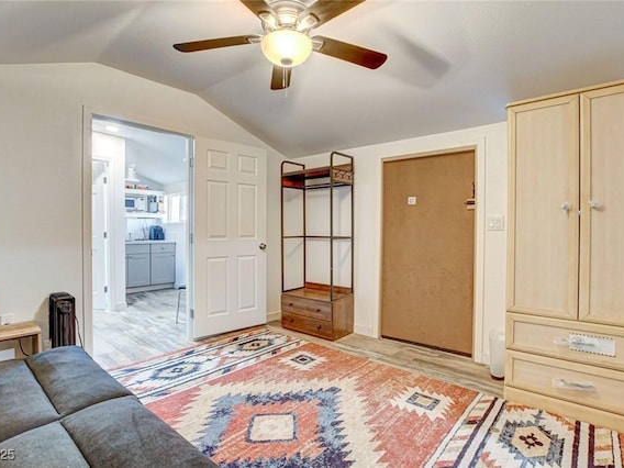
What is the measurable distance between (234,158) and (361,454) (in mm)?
3009

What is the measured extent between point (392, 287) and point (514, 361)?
146cm

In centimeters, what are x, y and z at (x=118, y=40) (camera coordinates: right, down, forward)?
(-137, -136, 244)

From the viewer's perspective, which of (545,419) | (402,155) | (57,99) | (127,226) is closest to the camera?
(545,419)

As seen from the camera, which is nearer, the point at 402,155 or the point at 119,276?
the point at 402,155

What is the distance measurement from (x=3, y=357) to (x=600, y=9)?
428 cm

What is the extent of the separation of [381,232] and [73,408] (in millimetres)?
2996

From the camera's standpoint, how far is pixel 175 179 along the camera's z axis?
685 cm

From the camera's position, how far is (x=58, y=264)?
2700 millimetres

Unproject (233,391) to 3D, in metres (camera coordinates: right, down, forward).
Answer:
(-0.55, 1.10, 2.43)

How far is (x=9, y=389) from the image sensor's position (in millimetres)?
1438

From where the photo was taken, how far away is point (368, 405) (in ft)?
7.46

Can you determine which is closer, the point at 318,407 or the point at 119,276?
the point at 318,407

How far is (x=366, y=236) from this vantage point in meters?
3.84

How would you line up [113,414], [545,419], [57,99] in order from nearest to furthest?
1. [113,414]
2. [545,419]
3. [57,99]

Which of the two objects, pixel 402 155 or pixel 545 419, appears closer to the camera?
pixel 545 419

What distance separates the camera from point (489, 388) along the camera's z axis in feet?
8.47

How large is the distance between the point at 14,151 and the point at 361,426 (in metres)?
3.01

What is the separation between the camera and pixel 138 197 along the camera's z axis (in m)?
6.63

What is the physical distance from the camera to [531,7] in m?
1.91

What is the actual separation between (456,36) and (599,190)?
1250mm

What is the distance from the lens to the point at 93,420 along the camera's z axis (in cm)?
123

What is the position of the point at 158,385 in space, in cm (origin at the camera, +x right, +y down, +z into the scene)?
(-112, 110, 253)
